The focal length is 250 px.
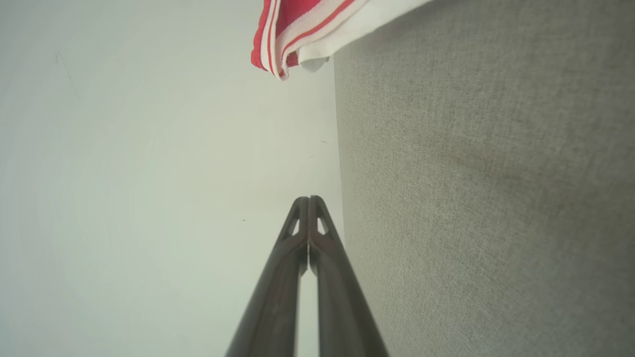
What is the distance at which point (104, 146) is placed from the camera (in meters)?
0.455

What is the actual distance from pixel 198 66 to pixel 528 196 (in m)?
0.512

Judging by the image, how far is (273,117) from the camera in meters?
0.504

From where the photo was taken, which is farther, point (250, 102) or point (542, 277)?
point (250, 102)

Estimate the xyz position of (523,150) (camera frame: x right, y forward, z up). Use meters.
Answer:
(0.093, 0.108, 0.012)

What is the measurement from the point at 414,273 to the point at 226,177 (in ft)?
1.366

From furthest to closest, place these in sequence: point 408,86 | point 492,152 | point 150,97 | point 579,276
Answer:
1. point 150,97
2. point 408,86
3. point 492,152
4. point 579,276

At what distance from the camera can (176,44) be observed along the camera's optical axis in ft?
1.414

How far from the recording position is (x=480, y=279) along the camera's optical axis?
147 mm

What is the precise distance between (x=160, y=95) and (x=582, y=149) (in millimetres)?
551

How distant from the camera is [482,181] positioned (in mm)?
133

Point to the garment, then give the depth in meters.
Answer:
[307, 29], 0.138 meters

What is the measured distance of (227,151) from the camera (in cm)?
50.5

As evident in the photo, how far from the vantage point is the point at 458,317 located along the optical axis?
0.174 meters

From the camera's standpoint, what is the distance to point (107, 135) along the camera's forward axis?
45.0 centimetres

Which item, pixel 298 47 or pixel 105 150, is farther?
pixel 105 150

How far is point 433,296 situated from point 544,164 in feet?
0.478

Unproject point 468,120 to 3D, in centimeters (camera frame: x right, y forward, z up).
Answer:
(8.4, 13.5, 3.2)
